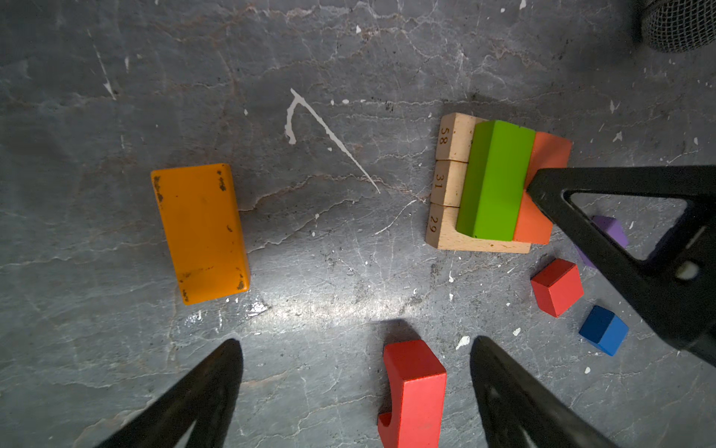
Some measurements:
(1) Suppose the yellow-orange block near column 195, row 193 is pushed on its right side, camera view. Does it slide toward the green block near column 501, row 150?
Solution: no
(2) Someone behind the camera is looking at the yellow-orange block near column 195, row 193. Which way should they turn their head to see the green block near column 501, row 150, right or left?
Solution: right
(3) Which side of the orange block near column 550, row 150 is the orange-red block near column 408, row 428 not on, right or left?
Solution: right
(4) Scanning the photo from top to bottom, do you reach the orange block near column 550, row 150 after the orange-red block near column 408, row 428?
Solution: no
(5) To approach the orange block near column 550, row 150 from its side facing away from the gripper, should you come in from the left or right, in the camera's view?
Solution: right
